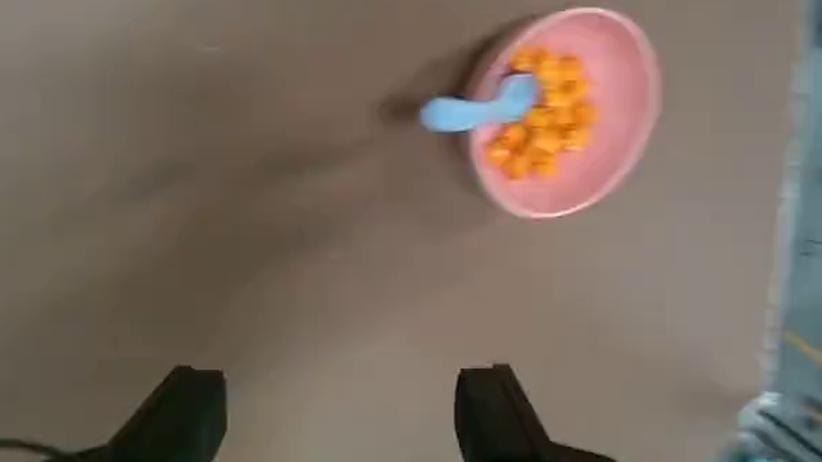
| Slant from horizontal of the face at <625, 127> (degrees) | 76 |
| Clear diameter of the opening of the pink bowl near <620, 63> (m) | 0.126 |
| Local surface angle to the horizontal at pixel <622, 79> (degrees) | 71 |
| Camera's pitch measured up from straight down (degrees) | 36 |
